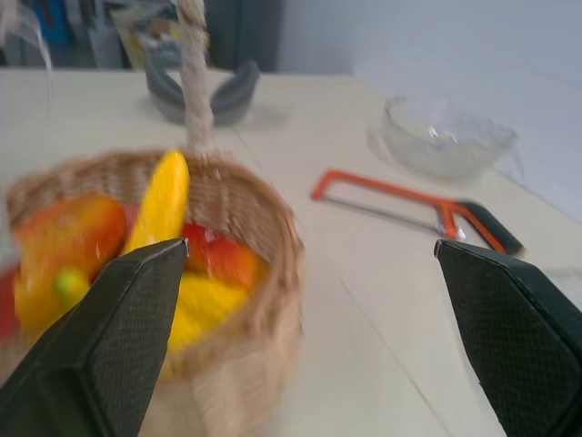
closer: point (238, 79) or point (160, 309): Point (160, 309).
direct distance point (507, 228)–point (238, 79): 0.445 m.
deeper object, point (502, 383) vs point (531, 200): Point (531, 200).
